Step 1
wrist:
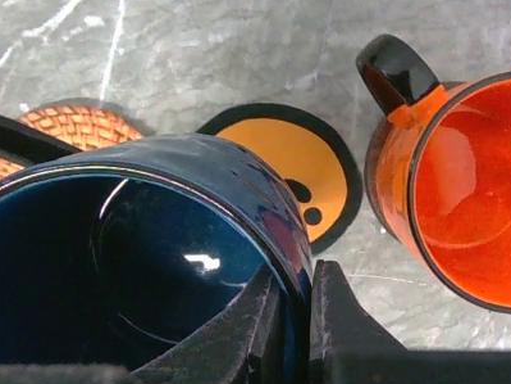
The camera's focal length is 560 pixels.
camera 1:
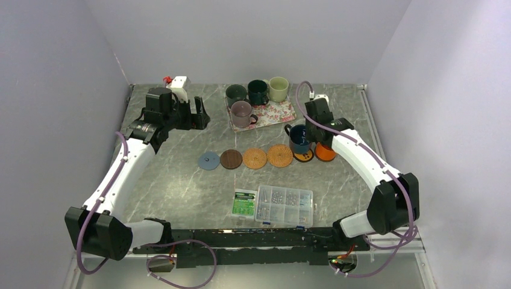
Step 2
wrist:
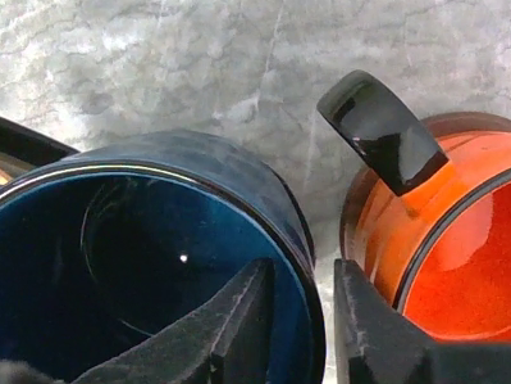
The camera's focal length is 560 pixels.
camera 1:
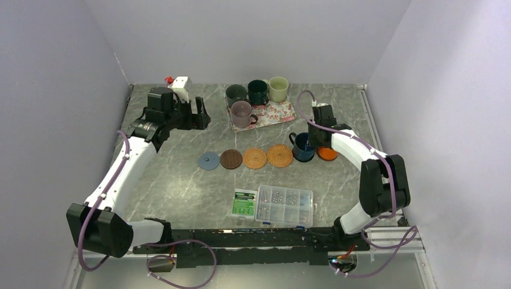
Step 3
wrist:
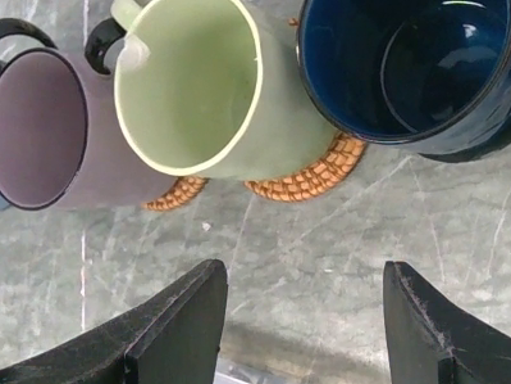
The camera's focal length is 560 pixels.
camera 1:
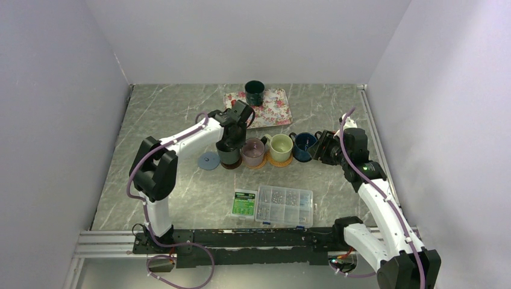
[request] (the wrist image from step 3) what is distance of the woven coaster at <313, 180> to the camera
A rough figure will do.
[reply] about 32 centimetres
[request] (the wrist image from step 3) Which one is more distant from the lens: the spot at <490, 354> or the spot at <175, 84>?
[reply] the spot at <175, 84>
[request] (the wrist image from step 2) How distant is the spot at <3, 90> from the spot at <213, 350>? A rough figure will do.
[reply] about 15 centimetres
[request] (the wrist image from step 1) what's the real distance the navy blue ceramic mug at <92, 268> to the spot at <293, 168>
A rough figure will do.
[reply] about 13 centimetres
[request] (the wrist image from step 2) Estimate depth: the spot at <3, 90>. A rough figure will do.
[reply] about 20 centimetres
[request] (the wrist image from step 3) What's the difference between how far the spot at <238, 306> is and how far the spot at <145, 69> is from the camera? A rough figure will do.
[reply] about 7 centimetres
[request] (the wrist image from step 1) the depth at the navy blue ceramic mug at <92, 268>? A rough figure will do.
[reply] about 18 centimetres
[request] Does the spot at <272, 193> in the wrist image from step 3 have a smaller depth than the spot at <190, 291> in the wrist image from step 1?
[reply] no
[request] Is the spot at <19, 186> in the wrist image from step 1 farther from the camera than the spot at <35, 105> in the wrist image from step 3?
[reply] no
